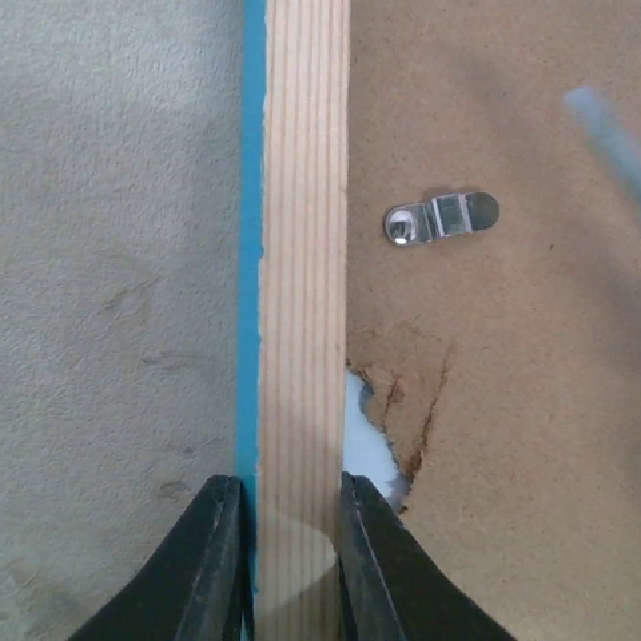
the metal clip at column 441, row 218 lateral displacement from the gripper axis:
28 millimetres to the right.
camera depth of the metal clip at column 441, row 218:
99 millimetres.
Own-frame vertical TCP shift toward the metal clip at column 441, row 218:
Up.
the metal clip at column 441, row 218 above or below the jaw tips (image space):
Above.
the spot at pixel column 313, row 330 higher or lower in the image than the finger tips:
Higher.
